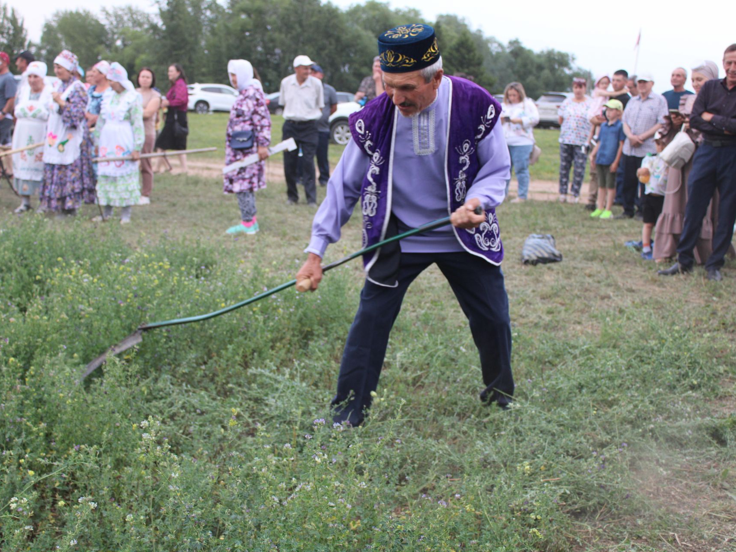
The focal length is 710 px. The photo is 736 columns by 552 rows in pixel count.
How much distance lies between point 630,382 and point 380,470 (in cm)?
180

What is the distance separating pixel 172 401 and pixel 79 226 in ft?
12.4

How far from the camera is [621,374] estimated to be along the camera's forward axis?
13.9 ft

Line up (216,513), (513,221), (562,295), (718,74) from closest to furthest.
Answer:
(216,513) < (562,295) < (718,74) < (513,221)

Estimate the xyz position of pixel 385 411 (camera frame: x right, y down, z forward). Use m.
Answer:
(0.10, 0.73, 3.85)

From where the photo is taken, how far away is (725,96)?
20.5ft

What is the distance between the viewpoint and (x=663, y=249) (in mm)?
6967

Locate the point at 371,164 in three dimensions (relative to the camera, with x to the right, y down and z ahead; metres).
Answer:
(0.02, -0.51, 3.28)

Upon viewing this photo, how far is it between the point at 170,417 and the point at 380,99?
197 centimetres

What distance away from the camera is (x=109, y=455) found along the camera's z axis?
122 inches

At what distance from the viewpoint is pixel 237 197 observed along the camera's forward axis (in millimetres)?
8198

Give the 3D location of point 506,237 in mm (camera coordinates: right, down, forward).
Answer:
(1616, -449, 8318)

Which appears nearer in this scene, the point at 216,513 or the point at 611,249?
the point at 216,513

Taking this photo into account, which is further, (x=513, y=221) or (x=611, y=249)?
(x=513, y=221)

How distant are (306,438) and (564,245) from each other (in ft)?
17.4

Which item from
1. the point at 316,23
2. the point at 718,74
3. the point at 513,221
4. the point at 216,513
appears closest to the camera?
the point at 216,513

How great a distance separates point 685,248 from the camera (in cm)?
661

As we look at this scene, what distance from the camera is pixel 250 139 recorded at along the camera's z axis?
7941 millimetres

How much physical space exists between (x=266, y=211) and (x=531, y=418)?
6454mm

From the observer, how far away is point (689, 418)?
3.84 m

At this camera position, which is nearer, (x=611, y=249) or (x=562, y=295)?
(x=562, y=295)

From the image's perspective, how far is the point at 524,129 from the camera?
34.9ft

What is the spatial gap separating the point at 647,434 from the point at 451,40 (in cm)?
6581
